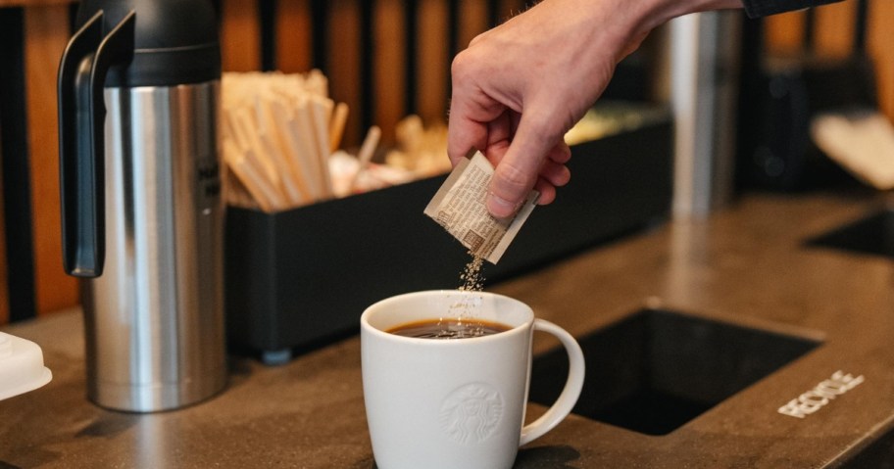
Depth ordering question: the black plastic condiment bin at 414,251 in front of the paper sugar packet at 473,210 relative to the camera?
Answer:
no
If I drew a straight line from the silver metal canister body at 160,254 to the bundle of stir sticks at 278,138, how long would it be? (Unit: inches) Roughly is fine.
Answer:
~7 in
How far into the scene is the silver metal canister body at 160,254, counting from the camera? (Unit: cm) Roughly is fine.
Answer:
~118 cm
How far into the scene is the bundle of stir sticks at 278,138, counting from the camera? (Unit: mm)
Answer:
~1312 mm
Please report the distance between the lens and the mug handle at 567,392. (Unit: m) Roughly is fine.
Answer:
~1.13 m
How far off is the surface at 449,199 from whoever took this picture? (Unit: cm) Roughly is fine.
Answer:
~110 cm
